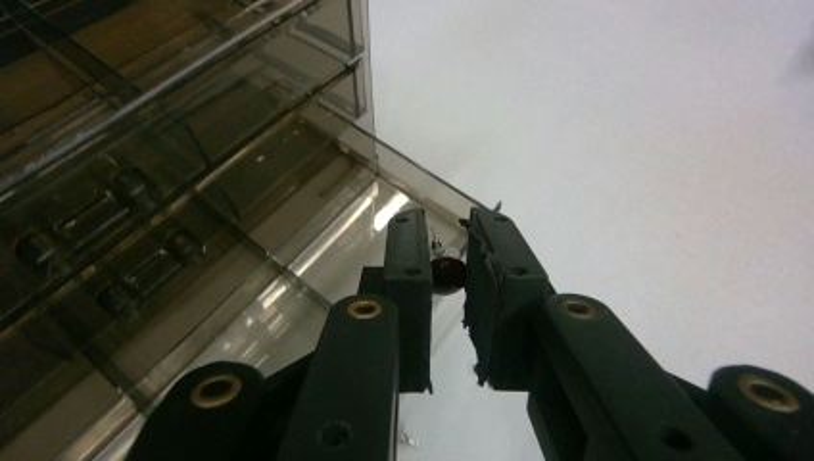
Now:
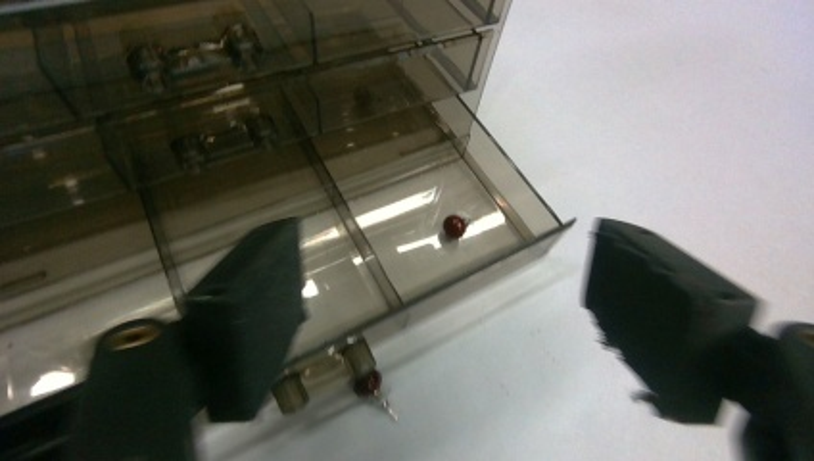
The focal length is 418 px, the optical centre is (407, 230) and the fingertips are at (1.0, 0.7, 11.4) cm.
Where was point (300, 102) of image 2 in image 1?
[212, 198]
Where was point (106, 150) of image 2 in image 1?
[34, 341]
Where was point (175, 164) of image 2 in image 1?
[110, 318]
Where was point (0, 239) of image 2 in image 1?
out of view
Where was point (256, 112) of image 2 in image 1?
[171, 232]
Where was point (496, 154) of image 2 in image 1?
[405, 165]
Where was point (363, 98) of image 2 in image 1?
[269, 171]
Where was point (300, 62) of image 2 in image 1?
[195, 170]
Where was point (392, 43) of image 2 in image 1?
[286, 102]
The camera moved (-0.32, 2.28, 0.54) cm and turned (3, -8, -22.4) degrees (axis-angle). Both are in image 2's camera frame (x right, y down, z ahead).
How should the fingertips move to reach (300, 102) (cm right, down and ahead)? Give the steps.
Match in image 1: (212, 198)
Lens distortion: small
With the camera's turn undone = (212, 198) rotated by (-3, 8, 22.4) degrees = (300, 164)
Shift in y = 164 - 102 = 62 px
Pixels from centre = 164 - 230 = -66 px
Depth = (focal length * move down - pixels from centre * move ahead) / shift = (418 * 2.28 - (-66) * 0.54) / 62 = (953.04 - (-35.64)) / 62 = 988.68 / 62 = 15.9 cm
Right of the camera = (x - centre x) * depth / focal length = (300 - 407) * 15.9 / 418 = -4.1 cm
Down from the camera = (y - centre y) * depth / focal length = (102 - 230) * 15.9 / 418 = -4.9 cm
From the fingertips = (right, down, depth) - fingertips = (-4.1, -4.9, 15.9) - (1.0, 0.7, 11.4) = (-5.1, -5.6, 4.5) cm
Between the fingers? no
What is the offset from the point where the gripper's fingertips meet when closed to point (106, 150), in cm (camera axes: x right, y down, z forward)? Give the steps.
Match in image 1: (34, 341)
Lens distortion: small
With the camera's turn undone = (34, 341) rotated by (-3, 8, 22.4) degrees = (109, 225)
Shift in y = 225 - 150 = 75 px
Pixels from centre = 225 - 230 = -5 px
Depth = (focal length * move down - pixels from centre * move ahead) / shift = (418 * 2.28 - (-5) * 0.54) / 75 = (953.04 - (-2.7)) / 75 = 955.74 / 75 = 12.7 cm
Right of the camera = (x - centre x) * depth / focal length = (106 - 407) * 12.7 / 418 = -9.1 cm
Down from the camera = (y - centre y) * depth / focal length = (150 - 230) * 12.7 / 418 = -2.4 cm
From the fingertips = (right, down, depth) - fingertips = (-9.1, -2.4, 12.7) - (1.0, 0.7, 11.4) = (-10.1, -3.1, 1.3) cm
Between the fingers? no
